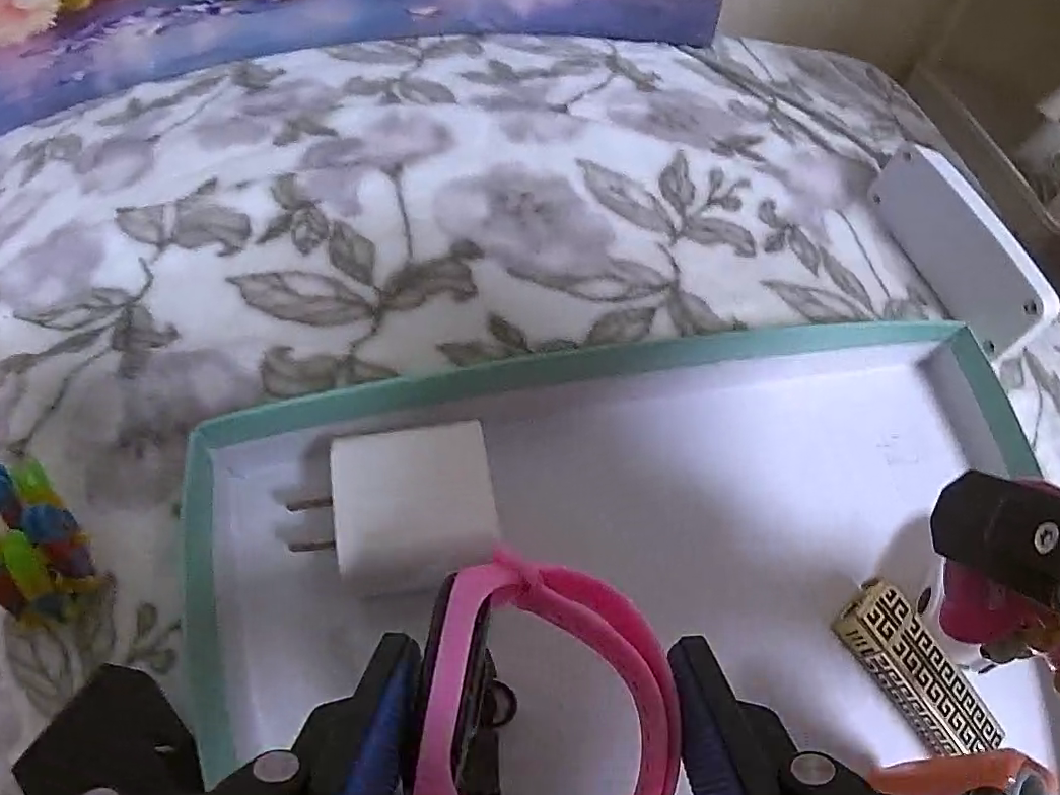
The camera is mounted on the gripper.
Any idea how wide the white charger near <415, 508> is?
~4.1 cm

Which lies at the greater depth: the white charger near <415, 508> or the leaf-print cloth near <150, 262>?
The leaf-print cloth

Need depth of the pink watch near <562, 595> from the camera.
~11.3 cm

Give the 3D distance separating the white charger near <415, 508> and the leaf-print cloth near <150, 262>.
~16.8 cm

